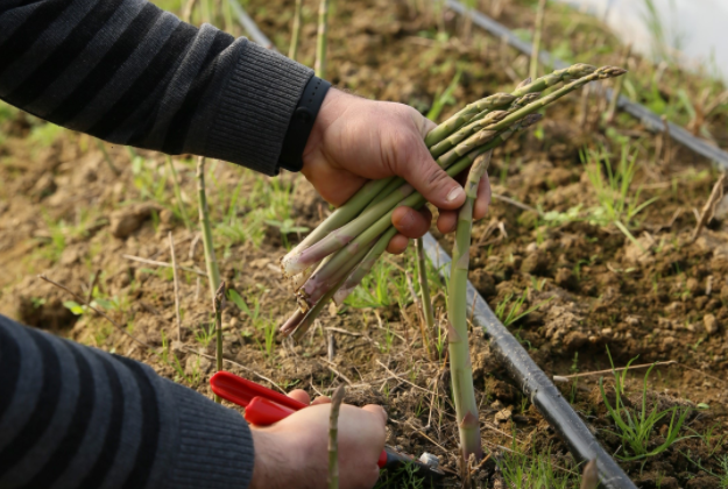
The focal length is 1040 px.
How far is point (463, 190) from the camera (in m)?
0.652
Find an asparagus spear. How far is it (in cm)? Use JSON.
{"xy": [461, 318], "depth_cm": 63.4}
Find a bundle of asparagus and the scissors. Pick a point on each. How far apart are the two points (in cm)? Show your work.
Bundle of asparagus: at (379, 199), depth ~ 69.4 cm
Scissors: at (287, 405), depth ~ 65.1 cm
Difference in the image plane ~ 14.4 cm
Depth difference = 69.4 - 65.1 = 4.3 cm
Distance = sqrt(difference in the image plane**2 + depth difference**2) = sqrt(14.4**2 + 4.3**2) = 15.0 cm
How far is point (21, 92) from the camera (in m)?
0.682
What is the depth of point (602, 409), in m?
0.708
